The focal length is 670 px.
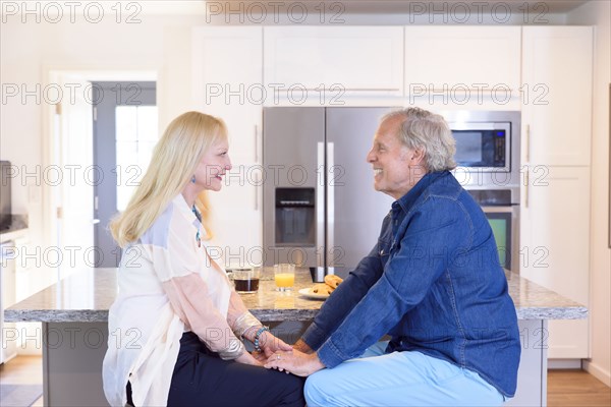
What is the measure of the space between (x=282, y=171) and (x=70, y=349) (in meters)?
1.97

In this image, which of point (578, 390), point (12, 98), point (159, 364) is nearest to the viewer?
point (159, 364)

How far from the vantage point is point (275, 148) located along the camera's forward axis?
13.0 feet

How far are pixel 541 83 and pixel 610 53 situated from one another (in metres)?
0.40

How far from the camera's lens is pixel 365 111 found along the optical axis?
13.0ft

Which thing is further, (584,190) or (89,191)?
(89,191)

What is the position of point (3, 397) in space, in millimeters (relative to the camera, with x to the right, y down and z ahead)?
(-1632, 1049, 3641)

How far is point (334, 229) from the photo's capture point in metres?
3.97

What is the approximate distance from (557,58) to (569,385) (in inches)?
76.1

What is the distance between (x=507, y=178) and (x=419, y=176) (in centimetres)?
231

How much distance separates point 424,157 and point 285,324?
2.75ft

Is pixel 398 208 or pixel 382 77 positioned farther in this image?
pixel 382 77

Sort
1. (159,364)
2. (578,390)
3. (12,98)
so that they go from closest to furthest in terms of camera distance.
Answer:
(159,364) < (578,390) < (12,98)

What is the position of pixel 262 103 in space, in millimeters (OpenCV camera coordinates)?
(-256, -594, 3990)

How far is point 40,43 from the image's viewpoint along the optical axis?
452 centimetres

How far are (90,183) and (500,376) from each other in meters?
4.51

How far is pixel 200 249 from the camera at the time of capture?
1858 millimetres

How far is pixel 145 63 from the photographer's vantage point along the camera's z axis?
451 cm

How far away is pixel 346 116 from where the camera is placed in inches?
155

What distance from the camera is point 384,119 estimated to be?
1.93 metres

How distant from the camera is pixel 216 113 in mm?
3990

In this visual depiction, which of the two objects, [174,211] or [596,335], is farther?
[596,335]

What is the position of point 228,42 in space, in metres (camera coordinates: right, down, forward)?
(-0.45, -0.95, 3.97)
